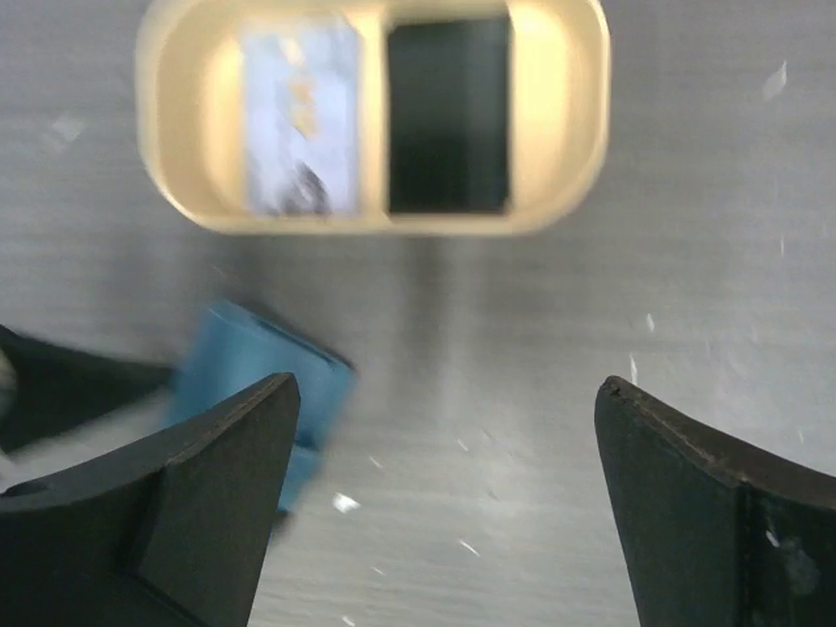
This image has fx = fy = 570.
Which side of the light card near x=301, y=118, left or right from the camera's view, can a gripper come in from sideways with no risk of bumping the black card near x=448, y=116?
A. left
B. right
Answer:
A
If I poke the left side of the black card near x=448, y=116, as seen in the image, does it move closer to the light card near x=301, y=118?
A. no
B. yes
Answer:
A
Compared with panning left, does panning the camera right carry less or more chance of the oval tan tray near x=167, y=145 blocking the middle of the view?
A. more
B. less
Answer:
B
